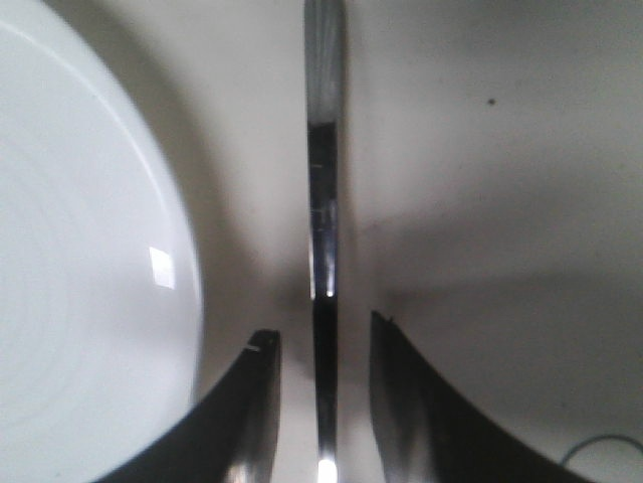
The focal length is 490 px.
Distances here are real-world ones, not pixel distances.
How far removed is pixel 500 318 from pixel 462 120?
5.1 cm

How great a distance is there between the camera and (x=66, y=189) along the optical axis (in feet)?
0.449

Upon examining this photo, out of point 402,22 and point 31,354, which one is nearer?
point 402,22

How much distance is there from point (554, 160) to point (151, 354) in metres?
0.117

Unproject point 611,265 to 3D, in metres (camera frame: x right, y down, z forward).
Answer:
(0.072, 0.009, 0.122)

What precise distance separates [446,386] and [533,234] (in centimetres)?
5.6

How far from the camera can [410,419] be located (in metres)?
0.079

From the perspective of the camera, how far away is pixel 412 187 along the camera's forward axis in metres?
0.126

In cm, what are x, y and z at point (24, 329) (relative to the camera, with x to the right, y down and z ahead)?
(-8.6, 2.9, 14.6)

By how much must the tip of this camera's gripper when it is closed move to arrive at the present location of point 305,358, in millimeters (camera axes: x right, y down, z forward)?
(-6, 4, 21)

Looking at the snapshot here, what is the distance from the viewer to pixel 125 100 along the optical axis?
4.44 inches

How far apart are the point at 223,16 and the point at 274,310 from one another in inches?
3.05

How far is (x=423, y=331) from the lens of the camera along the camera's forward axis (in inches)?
5.19

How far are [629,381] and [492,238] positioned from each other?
5.0 cm

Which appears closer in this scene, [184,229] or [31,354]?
[184,229]

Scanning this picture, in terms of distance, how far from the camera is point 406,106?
0.123 meters

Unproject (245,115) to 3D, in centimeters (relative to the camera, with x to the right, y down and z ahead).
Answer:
(-1.9, -3.0, 12.9)

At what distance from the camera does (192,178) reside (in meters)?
0.134

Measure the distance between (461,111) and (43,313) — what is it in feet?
0.420

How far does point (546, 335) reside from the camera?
0.127 meters

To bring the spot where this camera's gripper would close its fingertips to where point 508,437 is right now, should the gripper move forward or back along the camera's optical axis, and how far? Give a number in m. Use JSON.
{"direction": "back", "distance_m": 0.046}

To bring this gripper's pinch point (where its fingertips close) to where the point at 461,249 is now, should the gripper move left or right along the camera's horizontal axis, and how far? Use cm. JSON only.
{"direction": "right", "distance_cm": 3.4}

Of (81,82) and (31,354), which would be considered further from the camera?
(31,354)

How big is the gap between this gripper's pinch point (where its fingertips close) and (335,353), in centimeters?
1.8

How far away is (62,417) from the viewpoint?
14.7cm
